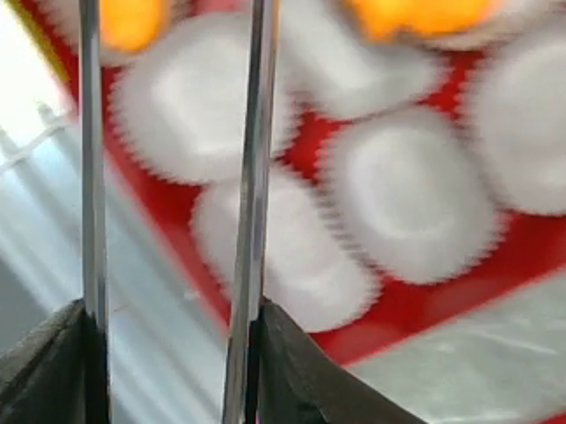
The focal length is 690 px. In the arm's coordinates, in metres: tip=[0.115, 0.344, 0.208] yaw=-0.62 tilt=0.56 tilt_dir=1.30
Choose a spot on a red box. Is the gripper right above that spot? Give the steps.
Red box: pixel (540, 247)
Spot straight below the gripper: (271, 139)
Gap right in the picture ≈ 0.116 m
Gap up in the picture ≈ -0.038 m
Picture right, in the arm's axes = (cos(yaw), sin(yaw)) = (cos(-0.62), sin(-0.62)) = (0.814, -0.581)
Picture up, in the arm's axes = (-sin(yaw), cos(yaw)) = (0.581, 0.814)
Move = gap right × picture right + gap up × picture up = 0.116 × (0.814, -0.581) + (-0.038) × (0.581, 0.814) = (0.072, -0.098) m
New position = tip + move = (0.115, 0.344) + (0.072, -0.098) = (0.187, 0.246) m
Distance to move = √(0.072² + (-0.098)²) = 0.122 m
Lined up (within 0.02 m)? 0.122 ≥ 0.02, so no
